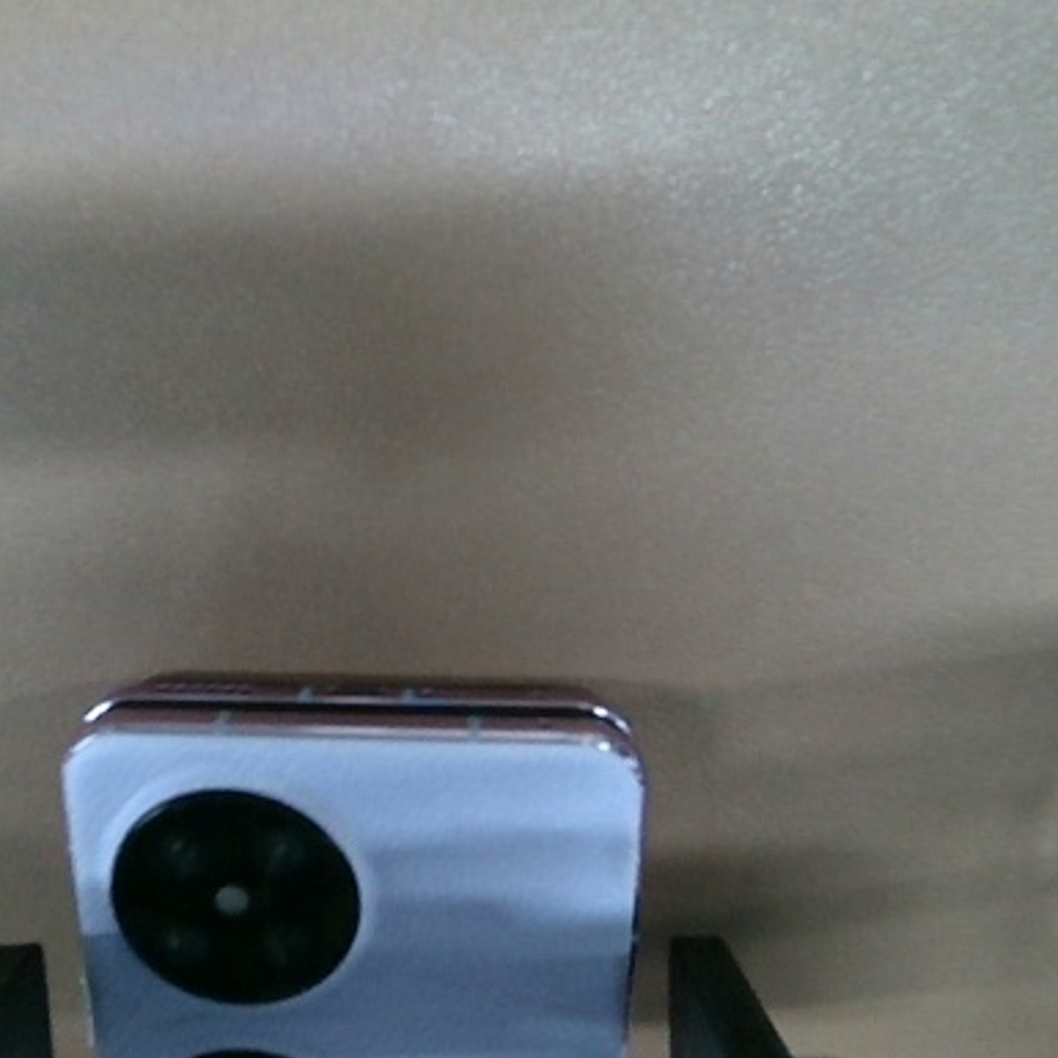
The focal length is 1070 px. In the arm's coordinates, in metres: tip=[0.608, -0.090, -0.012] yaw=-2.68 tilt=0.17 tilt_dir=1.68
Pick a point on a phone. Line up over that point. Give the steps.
Phone: at (358, 875)
Spot straight below the gripper: (360, 960)
Gap right in the picture ~ 0.002 m
Gap up in the picture ~ 0.027 m
Picture right, in the arm's axes = (cos(yaw), sin(yaw)) = (cos(-2.68), sin(-2.68)) = (-0.895, -0.445)
Picture up, in the arm's axes = (-sin(yaw), cos(yaw)) = (0.445, -0.895)
Move = gap right * picture right + gap up * picture up = 0.002 * (-0.895, -0.445) + 0.027 * (0.445, -0.895) = (0.010, -0.025) m
Goal = tip + move = (0.608, -0.090) + (0.010, -0.025) = (0.618, -0.115) m
Length of the move = sqrt(0.010**2 + (-0.025)**2) = 0.027 m
Lined up before moving (within 0.02 m)? 0.027 >= 0.02, so no
